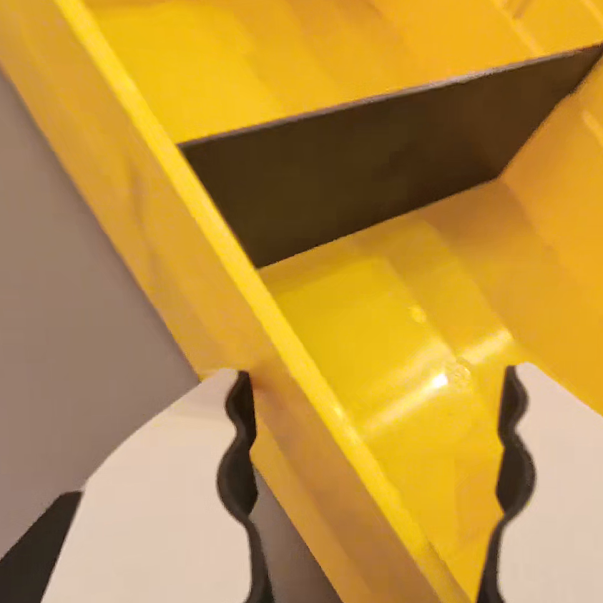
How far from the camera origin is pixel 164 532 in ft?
0.263

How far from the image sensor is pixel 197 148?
15.3 cm

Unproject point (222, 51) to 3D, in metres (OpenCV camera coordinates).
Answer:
(-0.030, -0.102, 0.281)

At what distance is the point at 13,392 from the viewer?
0.191 metres

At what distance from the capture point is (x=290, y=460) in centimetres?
14.0

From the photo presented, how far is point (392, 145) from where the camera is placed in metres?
0.206

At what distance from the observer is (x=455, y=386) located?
0.739ft

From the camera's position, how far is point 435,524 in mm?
193

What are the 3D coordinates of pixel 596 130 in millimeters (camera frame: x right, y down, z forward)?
(126, -69, 248)

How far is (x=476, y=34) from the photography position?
0.285 metres

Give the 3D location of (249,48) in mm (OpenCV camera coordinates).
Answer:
(-19, -105, 286)

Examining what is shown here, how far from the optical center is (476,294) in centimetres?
25.2
